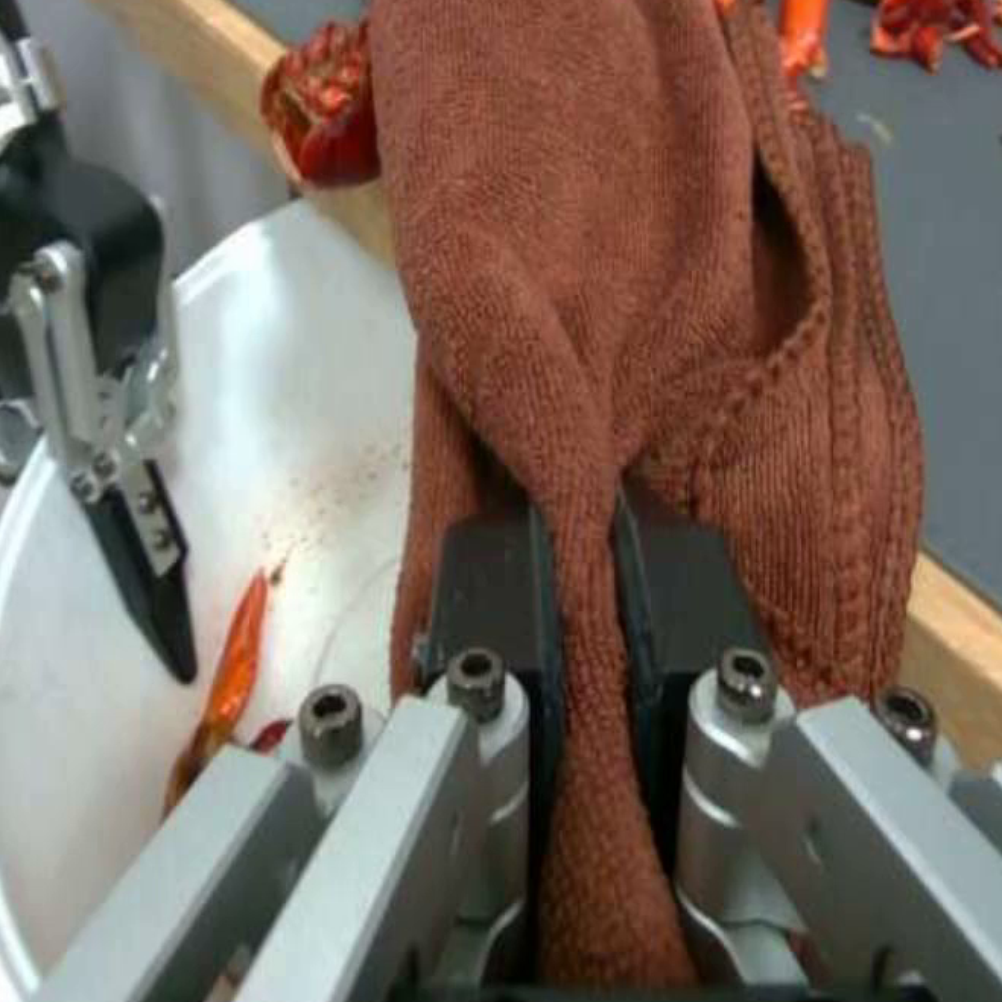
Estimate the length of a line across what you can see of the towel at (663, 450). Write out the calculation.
True size ≈ 10.0 cm
Endpoints: (413, 464), (920, 437)
Size in pixels = √((920 − 413)² + (464 − 437)²) = 508 px
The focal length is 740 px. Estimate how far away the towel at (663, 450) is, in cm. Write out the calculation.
Depth = focal length × true size ÷ size in pixels = 740 × 10.0 ÷ 508 = 14.6 cm
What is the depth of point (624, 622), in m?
0.105
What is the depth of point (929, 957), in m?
0.061
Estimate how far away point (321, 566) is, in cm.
28.1
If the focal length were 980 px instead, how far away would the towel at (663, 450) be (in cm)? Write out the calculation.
Depth = focal length × true size ÷ size in pixels = 980 × 10.0 ÷ 508 = 19.3 cm
